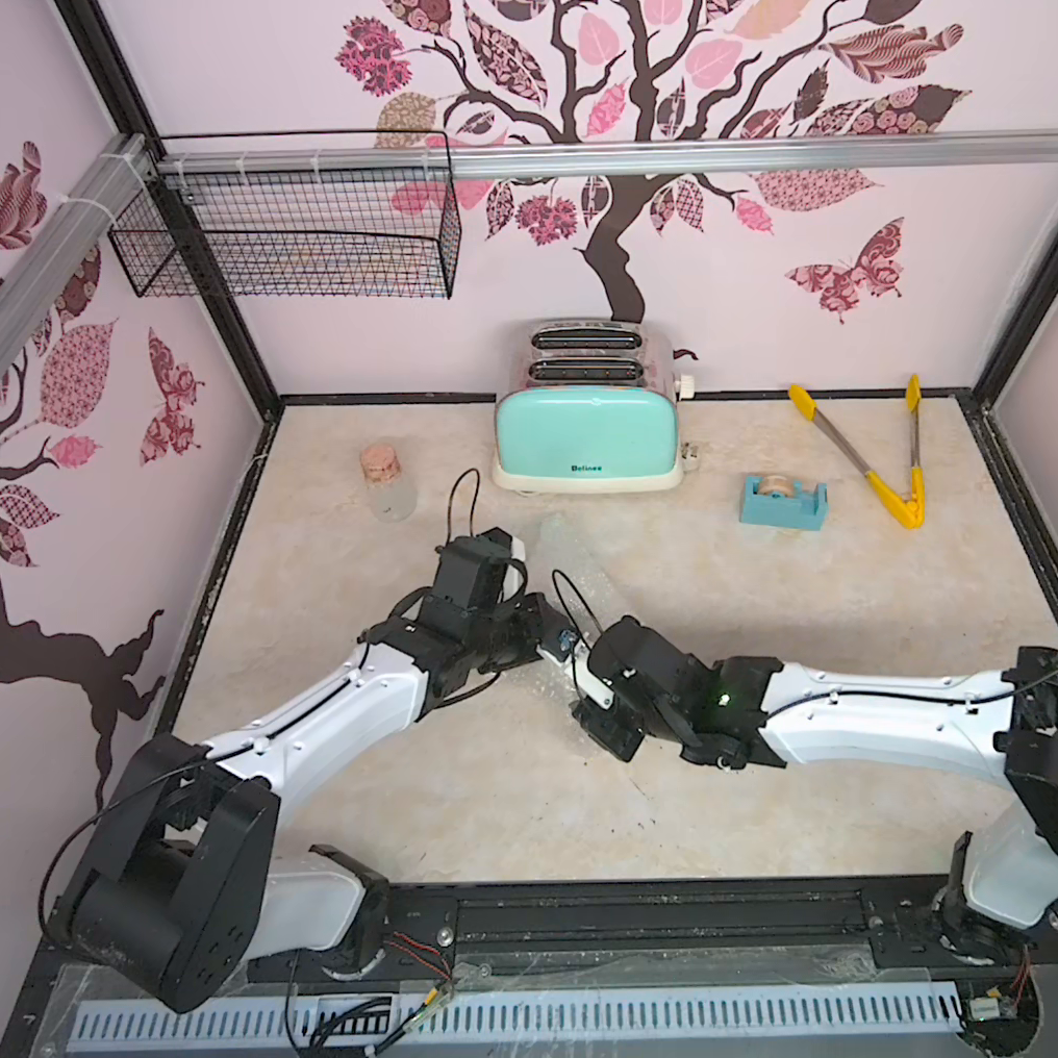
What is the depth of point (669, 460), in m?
1.069
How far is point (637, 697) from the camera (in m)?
0.637
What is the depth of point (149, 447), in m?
0.954
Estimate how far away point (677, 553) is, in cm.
103.9
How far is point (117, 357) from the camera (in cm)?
87.8
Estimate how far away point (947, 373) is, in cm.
125.2
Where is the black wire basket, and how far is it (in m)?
(198, 223), 1.004 m
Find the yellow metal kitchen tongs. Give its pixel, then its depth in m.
(911, 509), 1.062 m
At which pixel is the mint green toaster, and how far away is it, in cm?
(596, 408), 99.1 cm
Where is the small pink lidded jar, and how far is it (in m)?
(392, 498), 1.068 m
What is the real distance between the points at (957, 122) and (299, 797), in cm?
101.3
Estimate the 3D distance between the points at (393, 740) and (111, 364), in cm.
54.4
